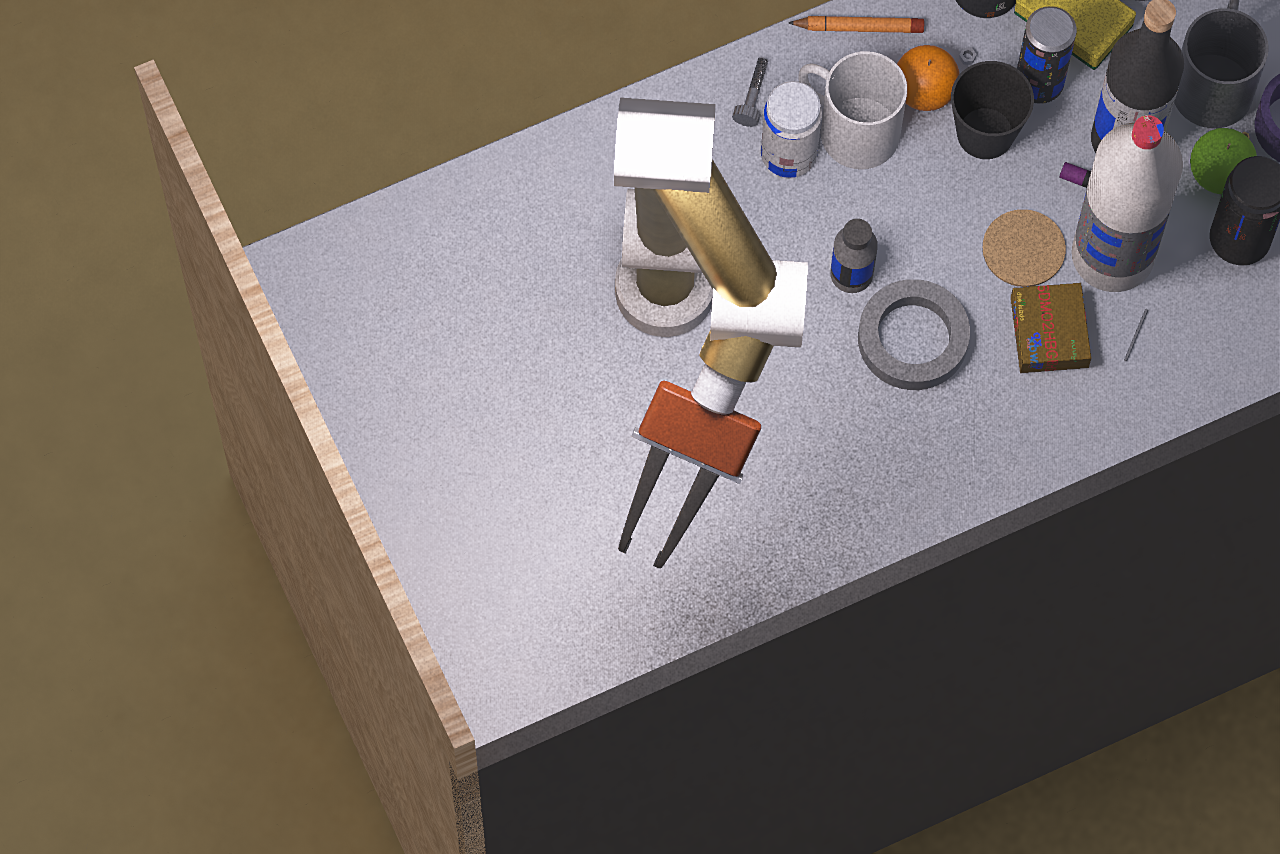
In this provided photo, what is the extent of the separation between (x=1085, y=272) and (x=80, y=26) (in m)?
1.462

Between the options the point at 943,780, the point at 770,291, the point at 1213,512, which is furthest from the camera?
the point at 943,780

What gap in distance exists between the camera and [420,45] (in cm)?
528.3

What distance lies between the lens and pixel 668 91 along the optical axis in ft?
14.954

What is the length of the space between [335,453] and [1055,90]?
1.028m

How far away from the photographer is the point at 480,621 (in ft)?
14.249

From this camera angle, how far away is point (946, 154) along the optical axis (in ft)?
14.876

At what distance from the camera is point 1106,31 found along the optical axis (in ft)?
14.940

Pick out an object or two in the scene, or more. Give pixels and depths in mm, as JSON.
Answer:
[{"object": "bottle", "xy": [1126, 205], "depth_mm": 4274}]

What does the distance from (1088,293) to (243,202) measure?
3.964 ft

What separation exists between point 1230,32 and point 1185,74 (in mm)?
80

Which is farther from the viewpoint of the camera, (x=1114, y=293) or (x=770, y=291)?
(x=1114, y=293)

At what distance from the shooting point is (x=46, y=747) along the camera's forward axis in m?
4.956

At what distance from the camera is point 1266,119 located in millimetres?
4499

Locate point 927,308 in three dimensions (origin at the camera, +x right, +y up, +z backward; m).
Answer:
(0.302, 0.124, -4.470)

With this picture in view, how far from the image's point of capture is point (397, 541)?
4.373 meters

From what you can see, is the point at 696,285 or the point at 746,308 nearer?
the point at 746,308

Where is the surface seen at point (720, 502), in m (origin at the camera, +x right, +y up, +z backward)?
(0.083, -0.078, -4.391)
